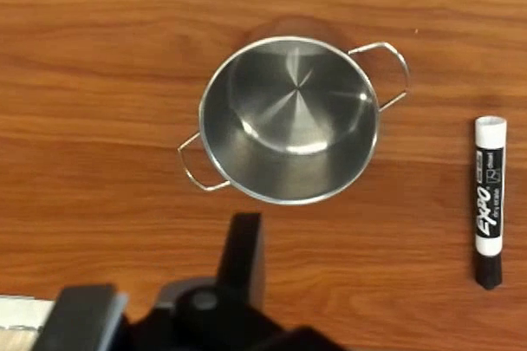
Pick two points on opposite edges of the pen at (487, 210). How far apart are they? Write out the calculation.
Physical size ≈ 12.1 cm
Endpoints: (485, 289), (491, 115)
Apparent size = √((491 − 485)² + (289 − 115)²) = 174 px
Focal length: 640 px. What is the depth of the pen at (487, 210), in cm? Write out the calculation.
Depth = focal length × physical size / apparent size = 640 × 12.1 / 174 = 44.5 cm
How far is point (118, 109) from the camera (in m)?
0.41
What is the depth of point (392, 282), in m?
0.46
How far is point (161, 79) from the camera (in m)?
0.41
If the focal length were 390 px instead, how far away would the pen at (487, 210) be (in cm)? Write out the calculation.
Depth = focal length × physical size / apparent size = 390 × 12.1 / 174 = 27.1 cm
